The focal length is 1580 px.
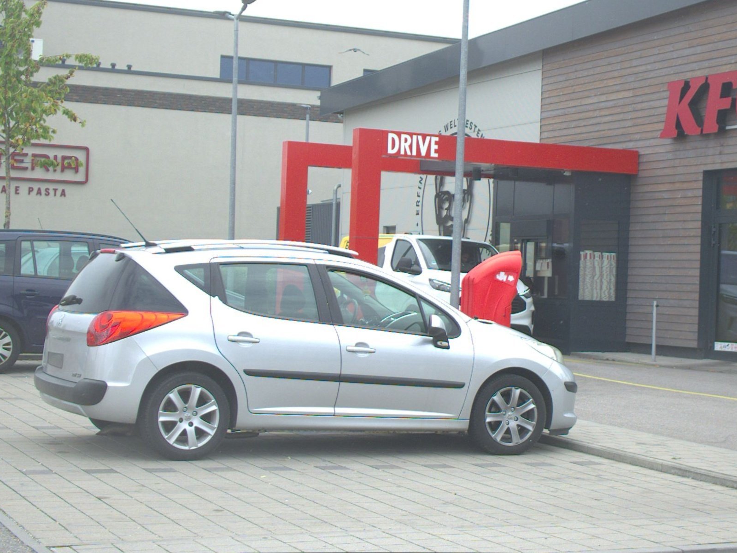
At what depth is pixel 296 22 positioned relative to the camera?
54.4 meters

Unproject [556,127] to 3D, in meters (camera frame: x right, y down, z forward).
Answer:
(3.56, -2.80, 29.96)

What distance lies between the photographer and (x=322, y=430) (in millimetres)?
11117

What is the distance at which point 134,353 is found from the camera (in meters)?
10.5

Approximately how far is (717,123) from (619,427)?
11.5 metres

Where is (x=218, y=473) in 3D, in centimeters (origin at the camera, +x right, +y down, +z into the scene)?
(-99, 129, 1042)

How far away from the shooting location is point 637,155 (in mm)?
26604

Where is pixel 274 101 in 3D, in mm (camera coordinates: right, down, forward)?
(-2970, -5495, 49908)

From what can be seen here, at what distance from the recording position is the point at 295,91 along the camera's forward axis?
50.1 metres

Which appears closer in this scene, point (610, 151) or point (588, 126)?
point (610, 151)

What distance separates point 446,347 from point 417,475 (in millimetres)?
1150

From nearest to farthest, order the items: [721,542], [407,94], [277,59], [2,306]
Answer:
1. [721,542]
2. [2,306]
3. [407,94]
4. [277,59]

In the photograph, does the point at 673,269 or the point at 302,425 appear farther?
the point at 673,269

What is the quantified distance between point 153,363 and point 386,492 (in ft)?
6.12

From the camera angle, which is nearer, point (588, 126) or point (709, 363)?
point (709, 363)

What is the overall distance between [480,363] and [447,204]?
2276cm

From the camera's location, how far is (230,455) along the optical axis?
37.1 feet

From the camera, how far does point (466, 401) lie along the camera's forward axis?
11583 millimetres

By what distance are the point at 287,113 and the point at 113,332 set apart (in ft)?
130

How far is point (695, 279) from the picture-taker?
83.6 ft

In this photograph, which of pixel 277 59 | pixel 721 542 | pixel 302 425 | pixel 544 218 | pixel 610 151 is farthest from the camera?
pixel 277 59

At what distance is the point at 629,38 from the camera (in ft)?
90.4

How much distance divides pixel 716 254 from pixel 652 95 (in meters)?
3.32
